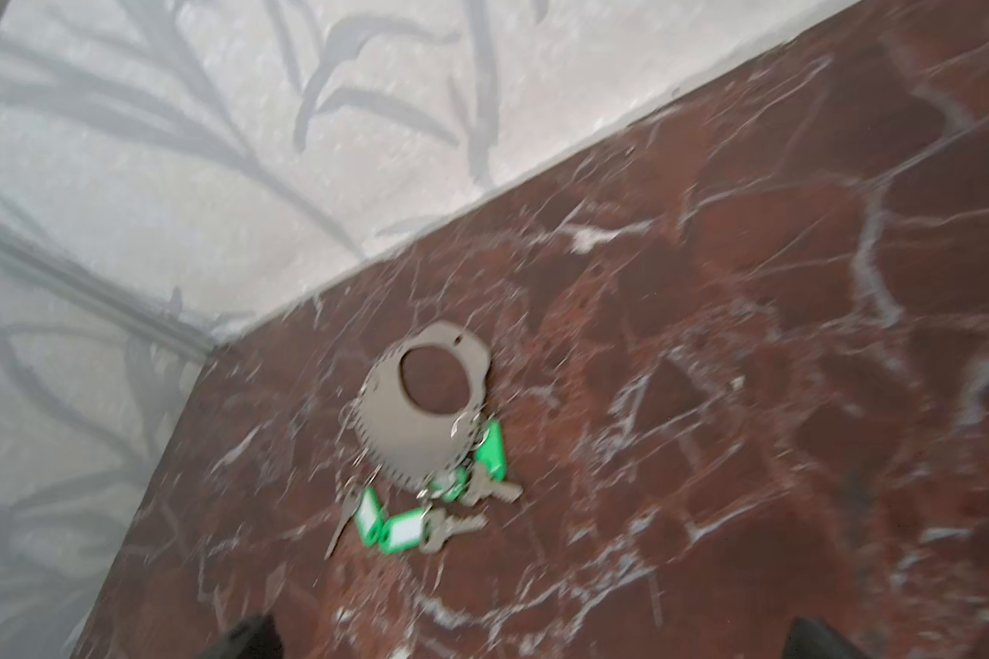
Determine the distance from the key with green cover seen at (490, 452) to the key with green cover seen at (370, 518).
11.5 cm.
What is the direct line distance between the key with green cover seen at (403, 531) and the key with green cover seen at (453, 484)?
5.2 cm.
